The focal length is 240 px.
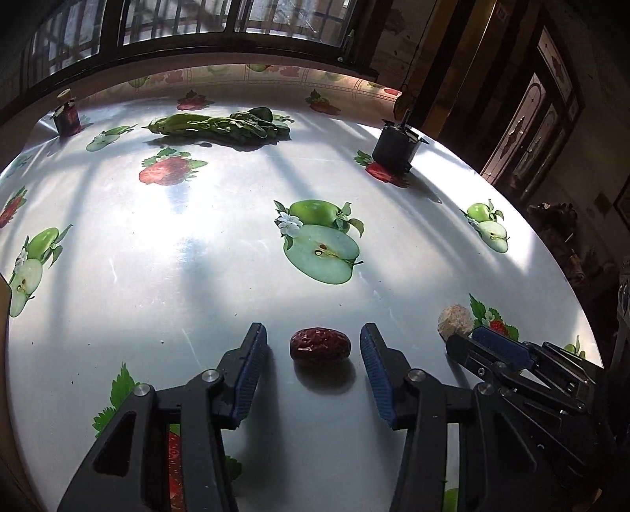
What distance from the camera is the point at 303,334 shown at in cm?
11.7

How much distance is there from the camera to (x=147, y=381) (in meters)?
0.092

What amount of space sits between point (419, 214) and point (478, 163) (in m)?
2.353

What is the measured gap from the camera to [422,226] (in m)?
0.235

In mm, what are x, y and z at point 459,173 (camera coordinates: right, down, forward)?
(250, -158, 340)

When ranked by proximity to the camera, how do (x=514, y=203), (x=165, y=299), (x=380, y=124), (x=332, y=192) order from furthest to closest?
(x=514, y=203) > (x=380, y=124) > (x=332, y=192) > (x=165, y=299)

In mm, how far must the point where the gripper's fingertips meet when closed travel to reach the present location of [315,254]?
61

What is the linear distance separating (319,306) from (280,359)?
4.2 centimetres

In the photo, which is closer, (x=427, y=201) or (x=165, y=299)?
(x=165, y=299)

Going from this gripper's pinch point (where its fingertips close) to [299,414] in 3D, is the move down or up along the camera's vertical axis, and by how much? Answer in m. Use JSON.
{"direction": "down", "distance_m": 0.040}

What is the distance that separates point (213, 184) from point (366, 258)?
0.148 meters

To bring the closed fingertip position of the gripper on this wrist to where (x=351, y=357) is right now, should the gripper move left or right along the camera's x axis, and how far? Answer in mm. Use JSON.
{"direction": "right", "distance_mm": 22}

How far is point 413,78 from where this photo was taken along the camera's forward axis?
976mm

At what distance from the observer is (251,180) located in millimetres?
213

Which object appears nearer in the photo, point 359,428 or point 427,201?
point 359,428

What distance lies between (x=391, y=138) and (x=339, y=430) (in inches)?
12.72

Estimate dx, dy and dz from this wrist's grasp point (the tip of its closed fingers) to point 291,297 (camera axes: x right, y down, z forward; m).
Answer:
(-0.013, -0.015, 0.016)

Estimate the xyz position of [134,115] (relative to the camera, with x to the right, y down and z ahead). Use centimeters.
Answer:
(-33.1, -27.7, 28.8)

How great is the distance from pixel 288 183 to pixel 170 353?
0.179m

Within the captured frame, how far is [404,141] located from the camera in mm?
273

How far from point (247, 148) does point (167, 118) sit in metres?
0.123

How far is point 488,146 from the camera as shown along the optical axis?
163.6 cm

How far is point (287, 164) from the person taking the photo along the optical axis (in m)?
0.246

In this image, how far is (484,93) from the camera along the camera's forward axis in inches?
30.67

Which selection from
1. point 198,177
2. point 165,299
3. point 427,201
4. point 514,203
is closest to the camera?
point 165,299

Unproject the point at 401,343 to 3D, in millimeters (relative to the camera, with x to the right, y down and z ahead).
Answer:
(57, 50, 144)

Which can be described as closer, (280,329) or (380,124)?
(280,329)
